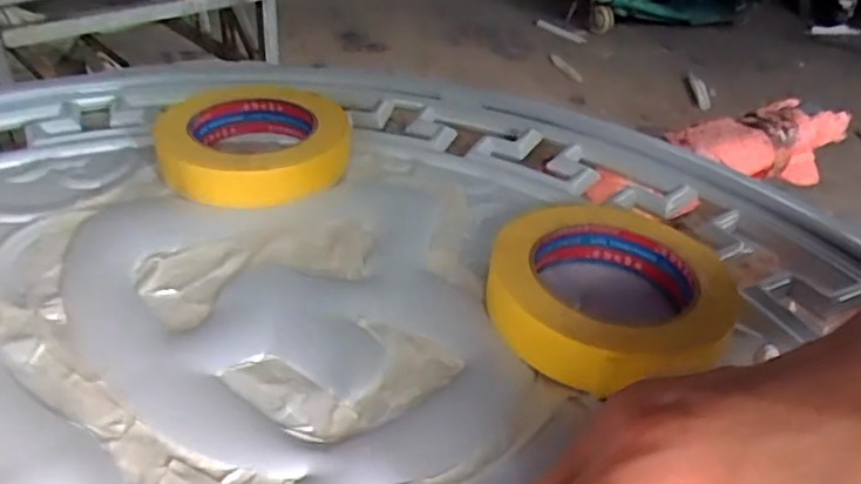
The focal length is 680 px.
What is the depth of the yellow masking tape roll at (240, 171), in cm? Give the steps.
Endpoints: (154, 143), (352, 143)
Physical size: about 12.7 cm
Size in pixels = 352 - 154 = 198 px
Depth = focal length * physical size / size in pixels = 680 * 12.7 / 198 = 43.6 cm
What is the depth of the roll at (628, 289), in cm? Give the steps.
Endpoints: (485, 300), (741, 300)
Physical size: about 12.5 cm
Size in pixels = 741 - 485 = 256 px
Depth = focal length * physical size / size in pixels = 680 * 12.5 / 256 = 33.2 cm
